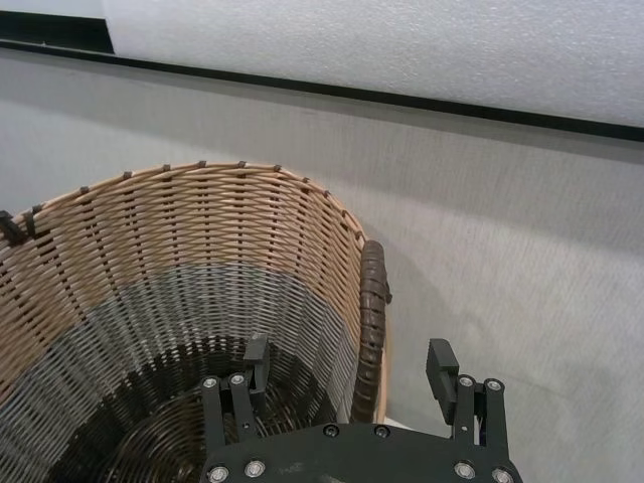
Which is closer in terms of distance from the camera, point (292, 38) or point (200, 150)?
point (292, 38)

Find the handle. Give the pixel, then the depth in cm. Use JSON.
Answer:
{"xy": [369, 321], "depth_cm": 18.4}

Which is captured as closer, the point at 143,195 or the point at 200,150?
the point at 143,195

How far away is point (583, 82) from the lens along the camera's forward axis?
1.072 ft

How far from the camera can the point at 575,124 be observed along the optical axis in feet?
1.11

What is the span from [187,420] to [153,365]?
0.267 feet

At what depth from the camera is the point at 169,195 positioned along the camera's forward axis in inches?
16.72

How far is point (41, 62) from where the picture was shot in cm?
72.2

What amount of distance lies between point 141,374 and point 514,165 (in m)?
0.49

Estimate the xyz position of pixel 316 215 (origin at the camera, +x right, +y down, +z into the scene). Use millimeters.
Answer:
(-6, -30, 423)

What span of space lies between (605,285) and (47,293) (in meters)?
0.56

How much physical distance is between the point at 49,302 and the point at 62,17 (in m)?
0.50

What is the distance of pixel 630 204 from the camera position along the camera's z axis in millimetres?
376

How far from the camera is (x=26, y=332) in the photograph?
1.151 ft

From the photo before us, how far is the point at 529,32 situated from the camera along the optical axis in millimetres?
328

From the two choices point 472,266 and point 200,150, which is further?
point 200,150

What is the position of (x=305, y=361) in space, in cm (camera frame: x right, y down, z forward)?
(-2.1, 15.2, 51.2)

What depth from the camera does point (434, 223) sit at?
49.0cm
